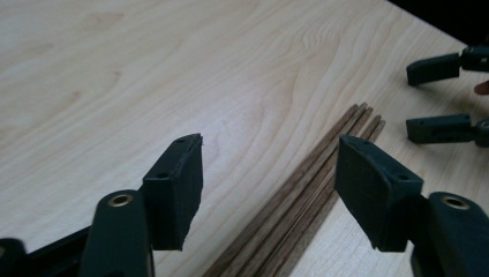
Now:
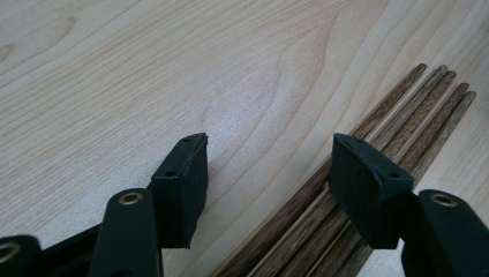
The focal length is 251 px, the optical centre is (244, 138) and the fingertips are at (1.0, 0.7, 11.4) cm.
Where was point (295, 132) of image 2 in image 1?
[277, 147]
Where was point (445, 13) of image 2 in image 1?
[367, 69]
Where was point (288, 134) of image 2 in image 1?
[272, 148]
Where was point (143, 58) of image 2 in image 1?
[171, 100]
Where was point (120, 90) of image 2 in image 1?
[158, 121]
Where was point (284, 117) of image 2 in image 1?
[268, 138]
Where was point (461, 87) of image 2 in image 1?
[377, 117]
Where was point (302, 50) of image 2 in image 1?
[277, 94]
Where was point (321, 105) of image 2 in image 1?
[291, 130]
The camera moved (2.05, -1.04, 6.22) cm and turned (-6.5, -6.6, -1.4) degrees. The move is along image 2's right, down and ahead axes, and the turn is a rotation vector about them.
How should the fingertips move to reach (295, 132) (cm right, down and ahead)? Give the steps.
In image 1: (277, 147)
Lens distortion: small, but the point shifts too little to triangulate reliably
Depth ~ 12.0 cm
Right of the camera = (x - centre x) * depth / focal length = (295 - 244) * 12.0 / 251 = 2.4 cm
Down from the camera = (y - centre y) * depth / focal length = (132 - 138) * 12.0 / 251 = -0.3 cm
Offset = (right, down, depth) - fingertips = (2.4, -0.3, 12.0) - (1.0, 0.7, 11.4) = (1.4, -1.0, 0.6) cm
Between the fingers? maybe
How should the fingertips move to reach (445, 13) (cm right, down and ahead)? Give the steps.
In image 1: (367, 69)
Lens distortion: small
Without the rotation = (367, 69) rotated by (6.5, 6.6, 1.4) degrees = (413, 35)
Shift in x = 413 - 445 = -32 px
Pixels from centre = 413 - 244 = 169 px
Depth = (focal length * move right - pixels from centre * move ahead) / shift = (251 * 2.05 - 169 * 6.22) / (-32) = (514.55 - 1051.18) / (-32) = -536.63 / (-32) = 16.8 cm
Right of the camera ~ 13.6 cm
Down from the camera ~ -8.5 cm
Offset = (right, down, depth) - fingertips = (13.6, -8.5, 16.8) - (1.0, 0.7, 11.4) = (12.6, -9.2, 5.4) cm
Between the fingers? no
